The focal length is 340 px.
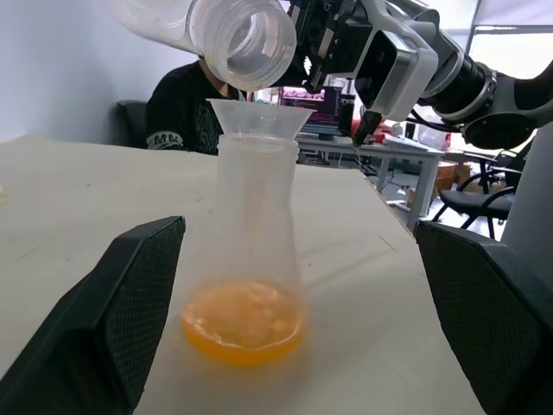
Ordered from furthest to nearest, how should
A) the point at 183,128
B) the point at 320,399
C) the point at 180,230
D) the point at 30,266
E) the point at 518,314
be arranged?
the point at 183,128 → the point at 30,266 → the point at 320,399 → the point at 180,230 → the point at 518,314

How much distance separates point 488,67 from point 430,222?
300mm

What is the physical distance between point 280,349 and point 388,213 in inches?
13.73

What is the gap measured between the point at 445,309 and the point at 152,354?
7.0 cm

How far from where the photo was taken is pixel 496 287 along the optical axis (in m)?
0.066

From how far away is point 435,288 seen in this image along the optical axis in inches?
3.52

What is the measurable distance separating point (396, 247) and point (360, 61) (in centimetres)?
23.5

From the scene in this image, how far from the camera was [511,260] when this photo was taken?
68 mm

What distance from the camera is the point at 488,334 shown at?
0.068 metres

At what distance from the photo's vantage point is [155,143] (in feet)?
3.131

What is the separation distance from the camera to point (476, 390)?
0.072m

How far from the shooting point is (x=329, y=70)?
22.1 cm

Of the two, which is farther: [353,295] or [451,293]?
[353,295]

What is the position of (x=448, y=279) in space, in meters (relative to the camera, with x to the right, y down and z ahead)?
(0.042, 0.017, 0.082)

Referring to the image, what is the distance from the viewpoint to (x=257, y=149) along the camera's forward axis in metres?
0.159

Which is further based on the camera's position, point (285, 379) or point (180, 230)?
point (285, 379)

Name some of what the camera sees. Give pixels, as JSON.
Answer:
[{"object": "small clear funnel", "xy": [257, 115]}, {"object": "clear flask-like bottle", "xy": [251, 234]}]

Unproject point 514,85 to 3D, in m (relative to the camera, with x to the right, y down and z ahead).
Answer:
(0.224, -0.115, 0.312)
